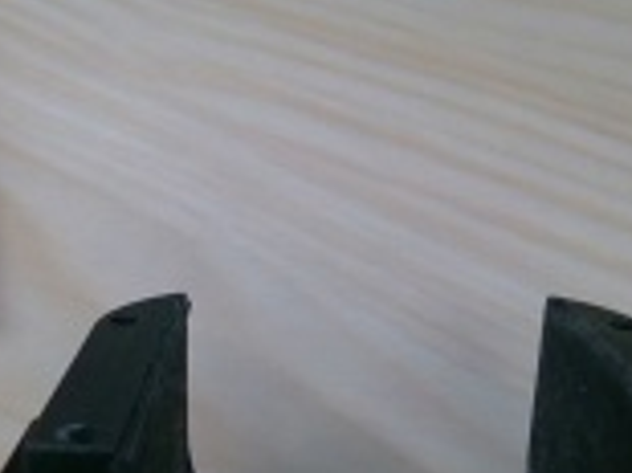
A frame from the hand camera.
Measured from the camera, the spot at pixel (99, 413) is 72 millimeters away.
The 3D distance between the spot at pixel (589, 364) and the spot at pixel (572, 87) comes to 87 millimeters.
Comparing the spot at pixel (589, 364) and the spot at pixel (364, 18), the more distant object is the spot at pixel (364, 18).
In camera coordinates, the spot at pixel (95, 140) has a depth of 156 millimeters.
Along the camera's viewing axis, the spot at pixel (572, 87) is 162 millimeters out.
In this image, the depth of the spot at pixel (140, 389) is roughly 78 millimeters.
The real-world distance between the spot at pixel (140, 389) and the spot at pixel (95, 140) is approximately 87 millimeters.
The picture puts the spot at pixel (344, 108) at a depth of 160 millimeters.
